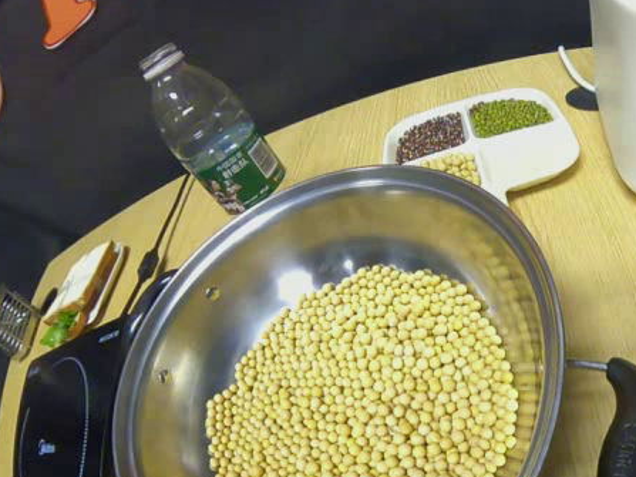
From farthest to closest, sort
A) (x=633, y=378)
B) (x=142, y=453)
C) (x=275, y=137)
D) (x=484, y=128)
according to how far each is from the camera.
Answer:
(x=275, y=137)
(x=484, y=128)
(x=142, y=453)
(x=633, y=378)

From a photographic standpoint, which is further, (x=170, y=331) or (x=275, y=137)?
(x=275, y=137)

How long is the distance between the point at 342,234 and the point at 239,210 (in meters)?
0.091

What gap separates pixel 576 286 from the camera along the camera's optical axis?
8.91 inches

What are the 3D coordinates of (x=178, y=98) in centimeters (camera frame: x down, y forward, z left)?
(-10.9, 29.6, 10.3)

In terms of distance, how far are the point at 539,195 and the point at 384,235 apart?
109mm

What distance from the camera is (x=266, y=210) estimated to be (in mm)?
307

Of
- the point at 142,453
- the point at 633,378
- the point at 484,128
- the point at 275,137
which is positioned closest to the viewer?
the point at 633,378

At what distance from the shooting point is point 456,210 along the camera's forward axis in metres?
0.235

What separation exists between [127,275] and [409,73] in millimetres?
438

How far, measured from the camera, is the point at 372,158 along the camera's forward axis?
425mm

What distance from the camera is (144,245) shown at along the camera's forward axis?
0.549 meters

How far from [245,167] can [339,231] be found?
9.0 centimetres

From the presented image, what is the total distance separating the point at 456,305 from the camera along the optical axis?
0.240 m

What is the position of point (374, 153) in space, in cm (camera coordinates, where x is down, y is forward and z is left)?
(-9.0, 43.3, -4.7)

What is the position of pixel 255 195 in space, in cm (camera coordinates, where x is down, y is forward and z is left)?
(-3.6, 34.0, 4.7)

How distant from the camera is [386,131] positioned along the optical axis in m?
0.456

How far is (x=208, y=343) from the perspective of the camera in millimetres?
307

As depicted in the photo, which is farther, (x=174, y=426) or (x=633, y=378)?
(x=174, y=426)

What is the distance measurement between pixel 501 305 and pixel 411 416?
0.255 feet

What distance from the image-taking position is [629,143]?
8.57 inches

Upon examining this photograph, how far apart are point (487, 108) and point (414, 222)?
18.1 cm
